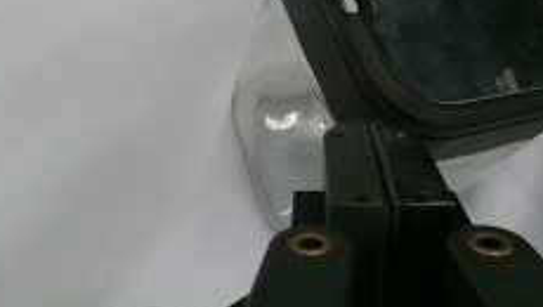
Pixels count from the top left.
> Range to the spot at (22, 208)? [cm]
The spot at (22, 208) sits about 15.9 centimeters away.
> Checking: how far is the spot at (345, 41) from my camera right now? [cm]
Approximately 11.5 centimeters.
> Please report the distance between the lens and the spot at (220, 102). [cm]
Around 19.5 centimeters.
